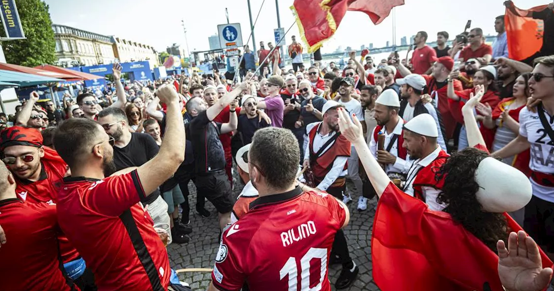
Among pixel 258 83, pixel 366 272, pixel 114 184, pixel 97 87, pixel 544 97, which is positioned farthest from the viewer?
pixel 97 87

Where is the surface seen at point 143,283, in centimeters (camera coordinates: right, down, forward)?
(-85, 89, 185)

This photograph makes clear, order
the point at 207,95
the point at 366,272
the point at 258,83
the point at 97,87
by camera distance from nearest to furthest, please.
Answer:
1. the point at 366,272
2. the point at 207,95
3. the point at 258,83
4. the point at 97,87

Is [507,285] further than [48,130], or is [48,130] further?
[48,130]

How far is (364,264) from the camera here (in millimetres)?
3632

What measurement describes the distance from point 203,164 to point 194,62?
60.3 meters

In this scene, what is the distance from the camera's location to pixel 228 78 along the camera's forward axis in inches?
621

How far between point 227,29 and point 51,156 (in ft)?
27.8

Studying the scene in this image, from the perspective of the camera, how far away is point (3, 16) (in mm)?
16415

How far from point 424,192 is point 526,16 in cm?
484

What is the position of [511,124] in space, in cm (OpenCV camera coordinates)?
(279, -25, 340)

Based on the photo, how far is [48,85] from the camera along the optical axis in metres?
17.0

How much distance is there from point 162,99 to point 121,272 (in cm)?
113

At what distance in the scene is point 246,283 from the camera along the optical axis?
1893mm

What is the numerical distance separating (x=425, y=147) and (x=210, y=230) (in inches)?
146

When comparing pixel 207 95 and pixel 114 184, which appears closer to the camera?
pixel 114 184

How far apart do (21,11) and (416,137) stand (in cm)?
4126

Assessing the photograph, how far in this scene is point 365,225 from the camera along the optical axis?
4518 mm

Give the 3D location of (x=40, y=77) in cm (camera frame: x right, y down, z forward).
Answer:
(-802, -230, 978)

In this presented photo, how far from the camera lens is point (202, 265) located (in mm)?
4021

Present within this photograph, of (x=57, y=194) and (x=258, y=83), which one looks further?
(x=258, y=83)

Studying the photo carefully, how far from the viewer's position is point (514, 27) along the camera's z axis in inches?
204

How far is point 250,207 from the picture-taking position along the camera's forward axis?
1706 millimetres
